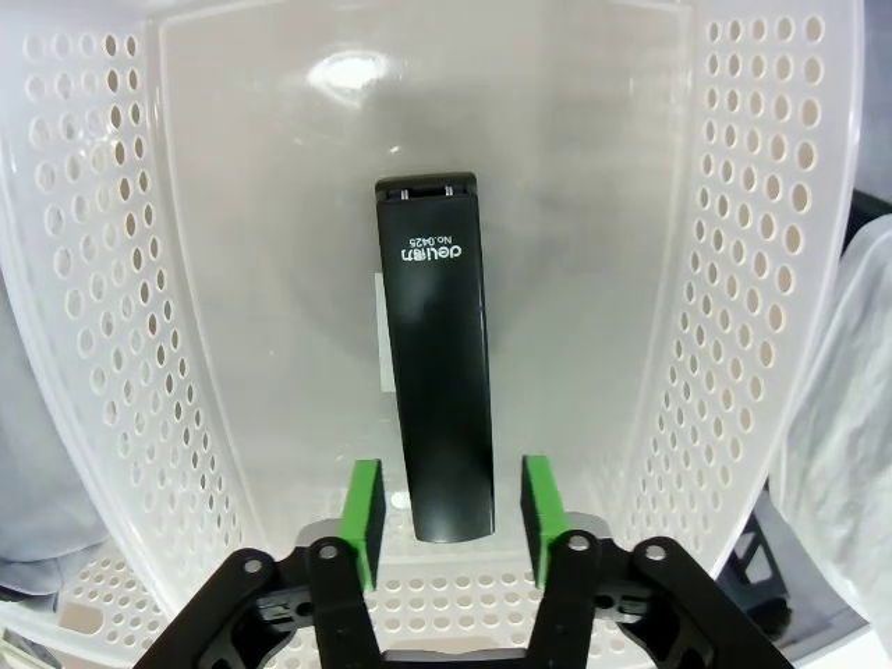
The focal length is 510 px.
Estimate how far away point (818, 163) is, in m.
0.10
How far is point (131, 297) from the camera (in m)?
0.14
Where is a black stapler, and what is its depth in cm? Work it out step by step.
Location: (435, 350)
Endpoints: (392, 362), (487, 354)
Apparent size = √((487 - 392)² + (362 - 354)²) = 95 px
Real size ≈ 2.7 cm
Depth = focal length · real size / apparent size = 510 · 2.7 / 95 = 14.5 cm
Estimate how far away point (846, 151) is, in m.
0.09
